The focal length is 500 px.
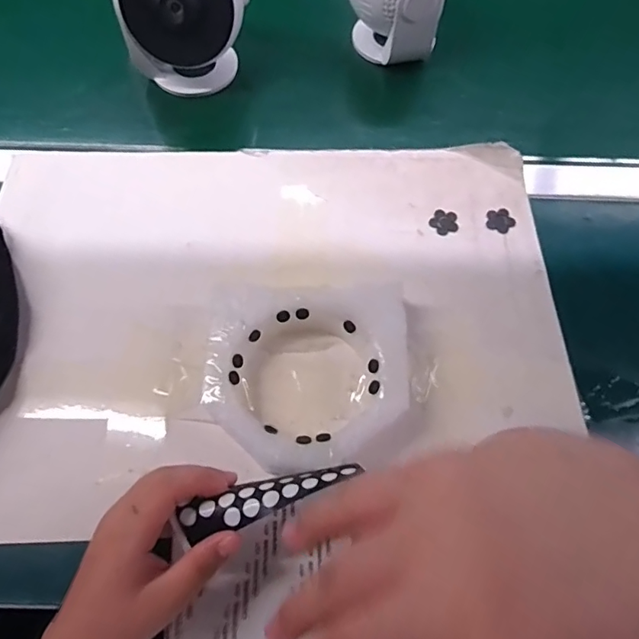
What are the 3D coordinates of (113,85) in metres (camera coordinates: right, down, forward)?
(-0.420, -0.478, 1.010)

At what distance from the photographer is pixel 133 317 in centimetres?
40.9

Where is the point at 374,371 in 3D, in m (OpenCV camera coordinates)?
(0.040, 0.038, 0.364)

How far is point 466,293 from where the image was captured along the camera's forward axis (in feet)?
1.40

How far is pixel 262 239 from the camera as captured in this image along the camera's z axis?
451mm

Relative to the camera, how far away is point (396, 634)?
126mm

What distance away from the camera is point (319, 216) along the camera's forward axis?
0.46m

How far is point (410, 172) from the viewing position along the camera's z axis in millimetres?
479

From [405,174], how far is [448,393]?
8.63 inches

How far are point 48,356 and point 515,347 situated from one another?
37.8cm

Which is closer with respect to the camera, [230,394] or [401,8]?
[230,394]

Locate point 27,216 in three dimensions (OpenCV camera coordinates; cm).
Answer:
(-26.7, -9.4, 45.2)

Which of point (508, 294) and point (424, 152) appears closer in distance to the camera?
point (508, 294)

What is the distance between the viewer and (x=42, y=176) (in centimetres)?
46.4

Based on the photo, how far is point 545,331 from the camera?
0.41 metres

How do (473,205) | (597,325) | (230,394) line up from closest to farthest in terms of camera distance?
(230,394)
(597,325)
(473,205)

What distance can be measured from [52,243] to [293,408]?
0.26 m

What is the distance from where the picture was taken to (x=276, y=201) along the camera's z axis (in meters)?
0.47

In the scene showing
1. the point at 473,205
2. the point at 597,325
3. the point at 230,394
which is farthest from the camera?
the point at 473,205

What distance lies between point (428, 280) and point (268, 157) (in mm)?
202

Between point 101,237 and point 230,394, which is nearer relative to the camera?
point 230,394

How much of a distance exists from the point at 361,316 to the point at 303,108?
1.215ft

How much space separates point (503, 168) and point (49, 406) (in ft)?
1.49
